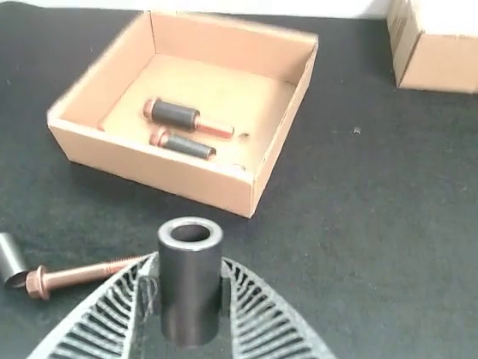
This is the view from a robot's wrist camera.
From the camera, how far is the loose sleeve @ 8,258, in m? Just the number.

0.241

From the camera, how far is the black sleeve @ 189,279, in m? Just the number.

0.114

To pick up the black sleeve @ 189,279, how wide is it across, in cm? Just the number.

1.9

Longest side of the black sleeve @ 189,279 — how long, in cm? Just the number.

4.2

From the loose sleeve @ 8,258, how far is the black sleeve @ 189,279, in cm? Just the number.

17.5

